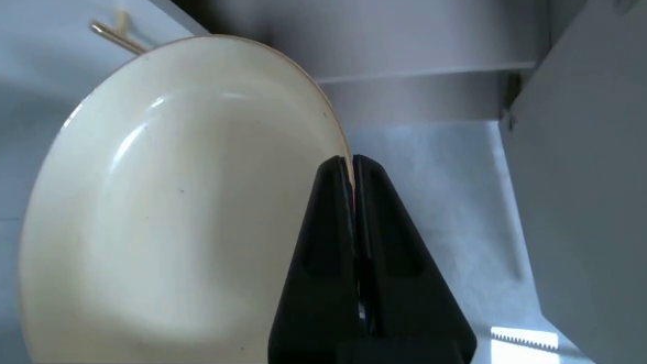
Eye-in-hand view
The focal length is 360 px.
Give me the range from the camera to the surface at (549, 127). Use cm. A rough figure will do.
41 cm

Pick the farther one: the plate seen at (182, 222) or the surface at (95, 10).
the surface at (95, 10)

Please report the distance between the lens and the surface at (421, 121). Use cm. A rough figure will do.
76 cm

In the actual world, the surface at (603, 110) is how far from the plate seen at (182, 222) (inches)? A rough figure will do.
12 in

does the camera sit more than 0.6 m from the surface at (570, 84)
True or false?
false

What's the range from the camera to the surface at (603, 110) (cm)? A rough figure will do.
28 cm

